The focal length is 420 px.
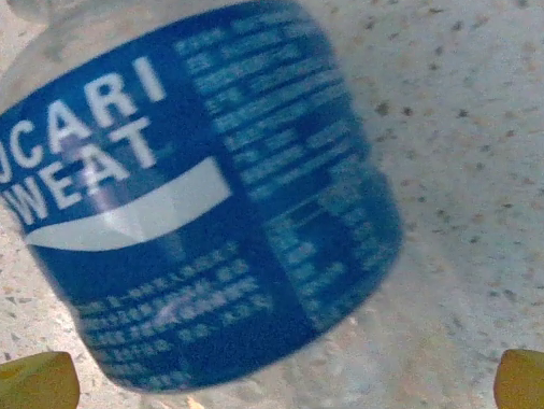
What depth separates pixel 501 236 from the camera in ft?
0.380

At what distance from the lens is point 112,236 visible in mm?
68

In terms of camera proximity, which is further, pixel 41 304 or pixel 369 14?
pixel 41 304

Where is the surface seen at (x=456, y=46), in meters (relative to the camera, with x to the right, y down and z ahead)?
(0.047, -0.040, 0.106)

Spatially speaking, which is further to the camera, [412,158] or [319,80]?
[412,158]

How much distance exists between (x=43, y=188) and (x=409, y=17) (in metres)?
0.091

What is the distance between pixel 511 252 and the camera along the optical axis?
117 mm

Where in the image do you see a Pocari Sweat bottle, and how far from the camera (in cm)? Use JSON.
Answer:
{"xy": [191, 191], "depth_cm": 6.6}

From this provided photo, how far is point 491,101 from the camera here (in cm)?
10.8

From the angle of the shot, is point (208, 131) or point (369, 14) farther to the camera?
point (369, 14)

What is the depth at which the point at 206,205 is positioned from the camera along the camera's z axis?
6.6 centimetres

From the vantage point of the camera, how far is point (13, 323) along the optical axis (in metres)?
0.128

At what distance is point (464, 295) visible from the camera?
120mm

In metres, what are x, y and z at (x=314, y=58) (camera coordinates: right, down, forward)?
(0.008, -0.028, 0.080)

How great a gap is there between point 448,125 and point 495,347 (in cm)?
6.8

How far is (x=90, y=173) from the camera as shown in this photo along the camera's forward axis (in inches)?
2.62

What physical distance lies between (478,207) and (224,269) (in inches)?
3.17
